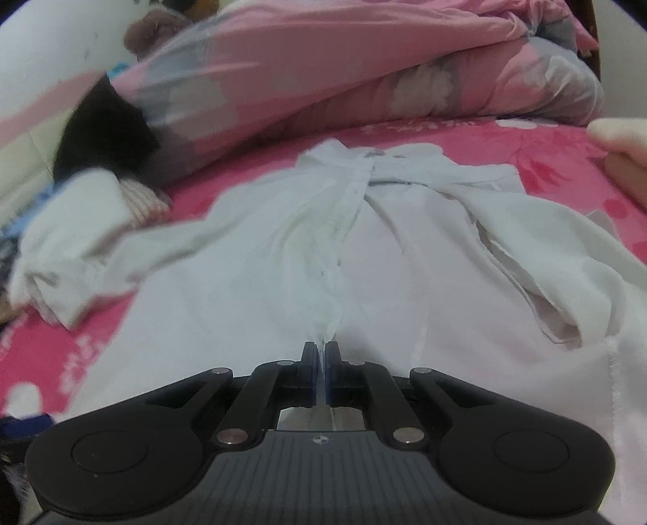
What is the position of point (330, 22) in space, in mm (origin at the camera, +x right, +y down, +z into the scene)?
(12, -361, 309)

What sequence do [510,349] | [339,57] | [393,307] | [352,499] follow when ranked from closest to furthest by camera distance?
1. [352,499]
2. [510,349]
3. [393,307]
4. [339,57]

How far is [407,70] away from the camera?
1.421 feet

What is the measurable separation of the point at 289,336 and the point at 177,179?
1.651 ft

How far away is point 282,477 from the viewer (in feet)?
0.155

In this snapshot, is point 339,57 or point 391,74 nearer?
point 339,57

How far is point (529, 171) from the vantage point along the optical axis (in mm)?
308

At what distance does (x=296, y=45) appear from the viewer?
33.9cm

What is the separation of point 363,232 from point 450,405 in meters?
0.211

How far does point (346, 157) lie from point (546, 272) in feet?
1.004

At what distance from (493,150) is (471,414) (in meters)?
0.430

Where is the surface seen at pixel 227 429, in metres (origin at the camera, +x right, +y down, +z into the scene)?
(-0.022, 0.034, 0.060)

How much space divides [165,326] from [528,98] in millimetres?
694

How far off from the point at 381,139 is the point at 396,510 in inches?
20.04

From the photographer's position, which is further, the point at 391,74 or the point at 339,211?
the point at 391,74

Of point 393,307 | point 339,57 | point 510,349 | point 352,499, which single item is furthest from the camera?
point 339,57

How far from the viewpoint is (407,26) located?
1.033ft

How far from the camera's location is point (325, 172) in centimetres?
35.6

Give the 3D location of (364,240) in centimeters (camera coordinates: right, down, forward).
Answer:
(3.6, -3.3, 25.4)

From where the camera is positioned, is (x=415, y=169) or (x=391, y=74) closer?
(x=415, y=169)

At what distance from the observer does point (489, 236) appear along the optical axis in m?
0.200

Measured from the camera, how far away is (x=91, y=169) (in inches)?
17.11

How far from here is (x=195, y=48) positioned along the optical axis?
34.4cm
